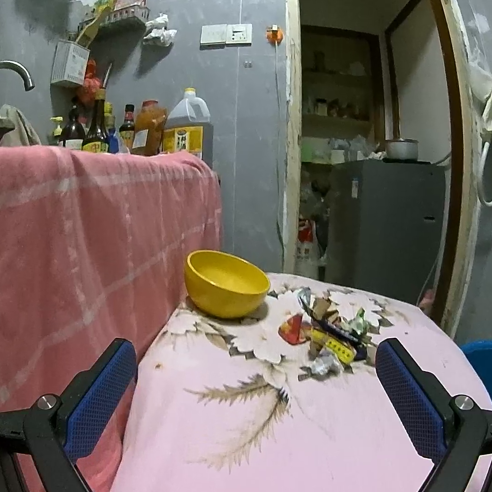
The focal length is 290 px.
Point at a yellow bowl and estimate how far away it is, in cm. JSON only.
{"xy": [223, 293], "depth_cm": 38.7}
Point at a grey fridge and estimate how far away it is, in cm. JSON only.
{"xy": [386, 220], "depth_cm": 121.3}
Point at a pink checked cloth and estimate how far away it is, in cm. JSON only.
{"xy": [18, 259], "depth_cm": 12.8}
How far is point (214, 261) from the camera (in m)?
0.500
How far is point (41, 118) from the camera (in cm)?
60.4
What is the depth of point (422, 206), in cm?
119.8
